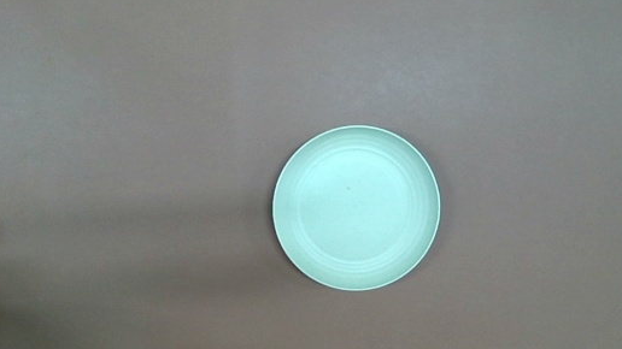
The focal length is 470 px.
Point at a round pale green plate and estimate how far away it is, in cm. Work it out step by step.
Location: (354, 210)
Endpoints: (271, 208), (440, 208)
Size in pixels = 440 - 271 = 169 px
Real size ~ 22.6 cm
Depth = focal length * real size / size in pixels = 470 * 22.6 / 169 = 62.9 cm
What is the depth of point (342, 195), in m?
0.637
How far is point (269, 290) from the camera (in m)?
0.661
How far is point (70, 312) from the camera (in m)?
0.662
